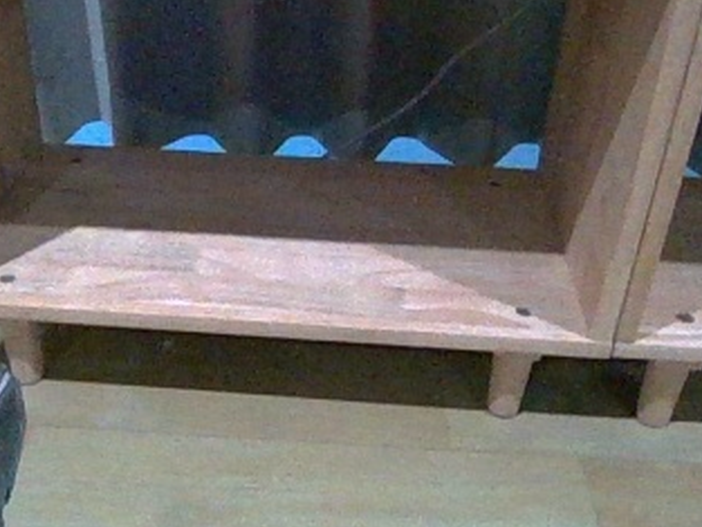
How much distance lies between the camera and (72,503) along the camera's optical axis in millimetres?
735

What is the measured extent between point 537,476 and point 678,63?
0.37 m

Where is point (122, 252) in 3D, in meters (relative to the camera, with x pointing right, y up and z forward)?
(-0.214, 0.011, 0.826)

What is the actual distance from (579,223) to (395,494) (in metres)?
0.28

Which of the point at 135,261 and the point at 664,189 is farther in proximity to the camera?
the point at 135,261

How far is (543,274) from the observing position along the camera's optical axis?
828mm

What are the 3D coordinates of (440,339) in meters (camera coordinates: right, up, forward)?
(0.075, -0.064, 0.767)

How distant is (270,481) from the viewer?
76.9 centimetres

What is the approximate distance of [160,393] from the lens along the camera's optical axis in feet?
2.75

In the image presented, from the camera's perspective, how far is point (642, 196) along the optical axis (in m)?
0.68

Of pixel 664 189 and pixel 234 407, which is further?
pixel 234 407

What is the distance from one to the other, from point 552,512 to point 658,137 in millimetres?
323

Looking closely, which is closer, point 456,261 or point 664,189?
point 664,189

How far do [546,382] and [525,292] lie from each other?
11.2 cm

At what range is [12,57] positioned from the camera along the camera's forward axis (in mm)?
834

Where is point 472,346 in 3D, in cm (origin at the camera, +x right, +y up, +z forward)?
(10.2, -7.0, 77.0)

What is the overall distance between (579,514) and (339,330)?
0.819ft

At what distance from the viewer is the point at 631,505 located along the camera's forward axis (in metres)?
0.77

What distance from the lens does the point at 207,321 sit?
0.77m

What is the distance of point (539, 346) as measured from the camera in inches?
30.12

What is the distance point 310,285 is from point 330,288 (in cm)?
1.8
